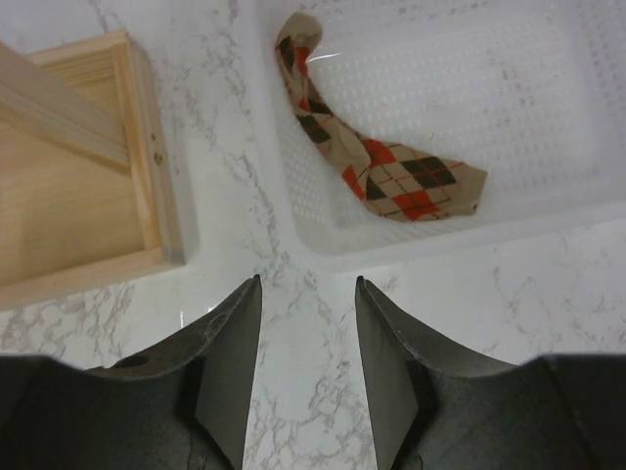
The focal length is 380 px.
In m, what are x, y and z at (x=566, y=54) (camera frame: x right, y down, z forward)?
(0.259, -0.184, 0.383)

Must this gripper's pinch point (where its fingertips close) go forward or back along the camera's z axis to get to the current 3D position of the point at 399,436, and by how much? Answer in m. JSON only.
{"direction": "back", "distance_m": 0.070}

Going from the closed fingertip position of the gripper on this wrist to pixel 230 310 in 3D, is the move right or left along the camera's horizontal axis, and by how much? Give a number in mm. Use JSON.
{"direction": "left", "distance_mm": 21}

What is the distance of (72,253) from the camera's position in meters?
0.397

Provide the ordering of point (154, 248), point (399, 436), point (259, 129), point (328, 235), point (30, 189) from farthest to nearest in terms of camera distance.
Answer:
point (30, 189) > point (328, 235) > point (154, 248) > point (259, 129) > point (399, 436)

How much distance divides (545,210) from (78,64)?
48.4cm

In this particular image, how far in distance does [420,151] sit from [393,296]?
0.147 meters

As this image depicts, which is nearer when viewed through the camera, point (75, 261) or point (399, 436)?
point (399, 436)

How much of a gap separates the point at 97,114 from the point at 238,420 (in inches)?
11.96

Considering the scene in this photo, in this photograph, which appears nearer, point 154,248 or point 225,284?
point 154,248

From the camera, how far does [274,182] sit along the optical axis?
0.286 m

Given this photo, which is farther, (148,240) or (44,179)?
(44,179)

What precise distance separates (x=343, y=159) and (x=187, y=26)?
0.240 meters

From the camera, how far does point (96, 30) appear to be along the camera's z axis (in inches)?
17.06

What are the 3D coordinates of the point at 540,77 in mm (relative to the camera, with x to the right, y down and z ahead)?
(232, -160, 383)

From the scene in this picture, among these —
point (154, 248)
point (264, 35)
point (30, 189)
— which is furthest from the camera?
point (30, 189)

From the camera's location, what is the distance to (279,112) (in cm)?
30.9

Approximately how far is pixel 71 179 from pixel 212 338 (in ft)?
1.324

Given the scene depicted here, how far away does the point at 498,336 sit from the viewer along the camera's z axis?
0.359 metres

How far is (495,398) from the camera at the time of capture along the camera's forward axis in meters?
0.044

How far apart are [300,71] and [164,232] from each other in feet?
0.659

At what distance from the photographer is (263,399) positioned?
1.210 feet

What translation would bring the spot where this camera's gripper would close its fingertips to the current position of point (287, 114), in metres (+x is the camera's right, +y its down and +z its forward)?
(-0.019, -0.125, 0.179)

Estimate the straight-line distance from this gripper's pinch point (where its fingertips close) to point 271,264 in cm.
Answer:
23.8

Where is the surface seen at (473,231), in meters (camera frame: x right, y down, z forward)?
(0.116, -0.003, 0.272)

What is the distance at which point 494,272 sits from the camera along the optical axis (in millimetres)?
366

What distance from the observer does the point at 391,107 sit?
1.282 feet
